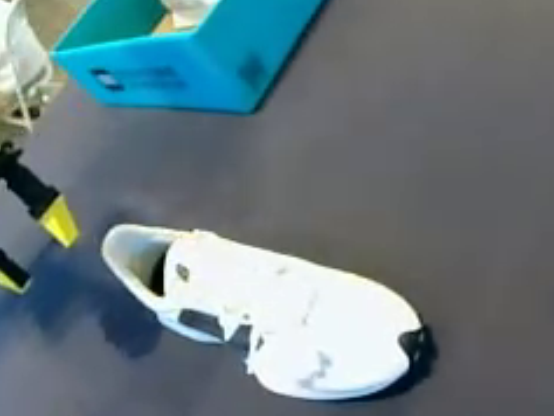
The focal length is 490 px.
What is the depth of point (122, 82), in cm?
68.5
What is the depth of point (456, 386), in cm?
35.5
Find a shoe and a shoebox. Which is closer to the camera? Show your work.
Shoe: pixel (321, 330), depth ≈ 36.1 cm
Shoebox: pixel (125, 54), depth ≈ 59.8 cm
Compare the depths: 36.1 < 59.8
Closer to the camera: shoe
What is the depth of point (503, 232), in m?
0.388
